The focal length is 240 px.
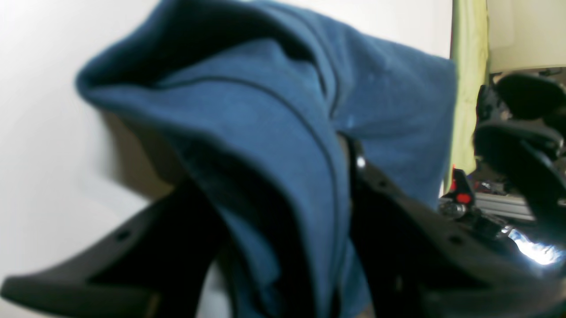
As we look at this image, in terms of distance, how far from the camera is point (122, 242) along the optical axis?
0.06m

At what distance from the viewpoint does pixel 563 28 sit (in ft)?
2.87

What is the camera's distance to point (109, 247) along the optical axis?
55 millimetres

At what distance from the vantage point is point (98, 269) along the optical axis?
4.9 cm

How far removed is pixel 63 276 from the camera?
47 millimetres

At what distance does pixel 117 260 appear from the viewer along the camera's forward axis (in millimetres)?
52

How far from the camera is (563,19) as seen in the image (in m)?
0.86

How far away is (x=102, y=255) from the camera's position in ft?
0.17

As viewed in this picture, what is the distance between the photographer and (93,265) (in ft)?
0.17
